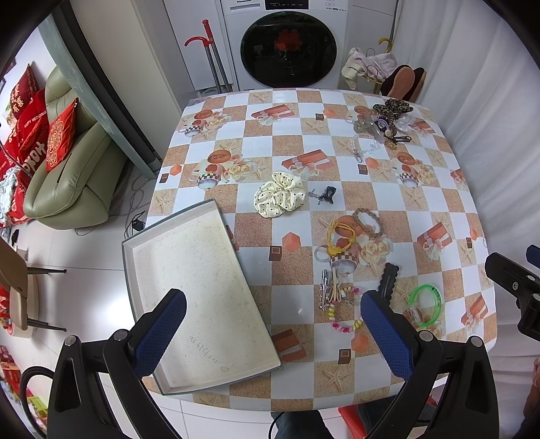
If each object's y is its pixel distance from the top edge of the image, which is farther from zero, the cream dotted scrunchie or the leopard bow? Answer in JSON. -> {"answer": "the cream dotted scrunchie"}
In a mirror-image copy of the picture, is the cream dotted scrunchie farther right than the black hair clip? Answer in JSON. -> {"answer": "yes"}
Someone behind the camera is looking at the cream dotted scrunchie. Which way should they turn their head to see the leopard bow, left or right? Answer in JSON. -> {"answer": "right"}
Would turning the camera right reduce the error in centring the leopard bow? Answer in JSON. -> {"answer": "yes"}
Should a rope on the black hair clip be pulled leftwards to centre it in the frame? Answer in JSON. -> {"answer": "yes"}
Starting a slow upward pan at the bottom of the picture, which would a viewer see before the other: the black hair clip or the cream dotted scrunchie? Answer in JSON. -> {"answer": "the black hair clip"}
